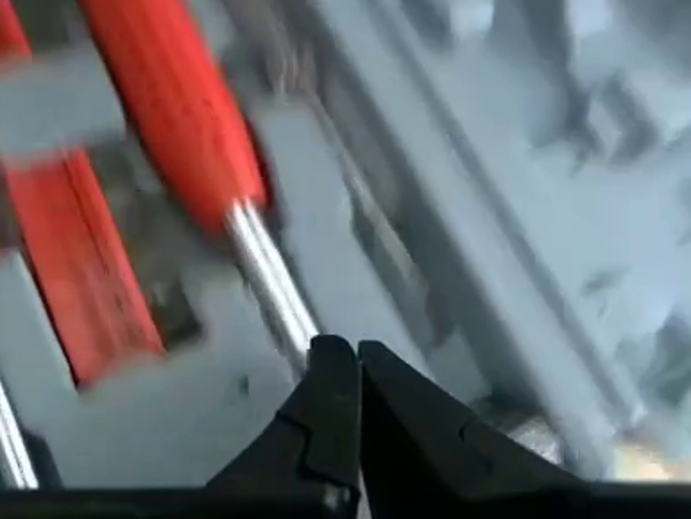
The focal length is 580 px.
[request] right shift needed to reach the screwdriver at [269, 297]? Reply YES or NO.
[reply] NO
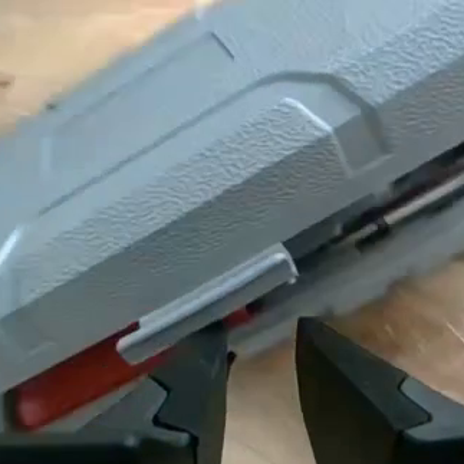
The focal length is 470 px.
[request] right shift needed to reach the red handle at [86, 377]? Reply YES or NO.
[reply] NO
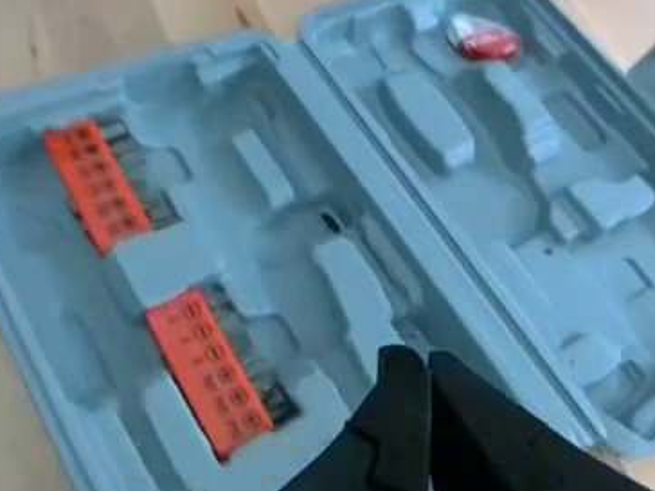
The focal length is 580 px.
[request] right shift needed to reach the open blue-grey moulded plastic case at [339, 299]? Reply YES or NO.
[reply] NO
